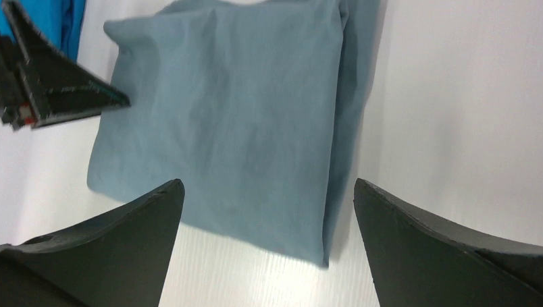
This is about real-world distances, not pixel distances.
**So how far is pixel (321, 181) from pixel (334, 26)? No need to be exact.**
13 centimeters

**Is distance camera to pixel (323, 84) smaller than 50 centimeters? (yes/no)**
yes

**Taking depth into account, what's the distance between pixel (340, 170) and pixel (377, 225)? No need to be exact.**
13 centimeters

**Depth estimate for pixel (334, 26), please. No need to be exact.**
25 centimeters

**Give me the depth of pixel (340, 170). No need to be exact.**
24 centimeters

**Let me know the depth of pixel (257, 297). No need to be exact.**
26 centimeters

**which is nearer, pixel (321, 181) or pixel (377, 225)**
pixel (377, 225)

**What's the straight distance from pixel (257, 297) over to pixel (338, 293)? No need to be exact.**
8 centimeters

